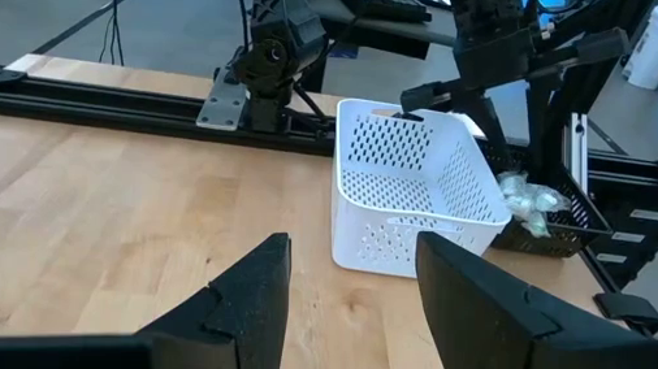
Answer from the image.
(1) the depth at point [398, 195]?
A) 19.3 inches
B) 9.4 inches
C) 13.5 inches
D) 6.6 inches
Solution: A
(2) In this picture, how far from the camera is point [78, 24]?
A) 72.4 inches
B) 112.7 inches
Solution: B
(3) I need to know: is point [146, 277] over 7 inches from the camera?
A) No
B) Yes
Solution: B
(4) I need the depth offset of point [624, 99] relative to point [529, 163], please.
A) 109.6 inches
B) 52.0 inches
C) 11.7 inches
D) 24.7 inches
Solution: A
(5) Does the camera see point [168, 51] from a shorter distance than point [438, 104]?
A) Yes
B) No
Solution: B
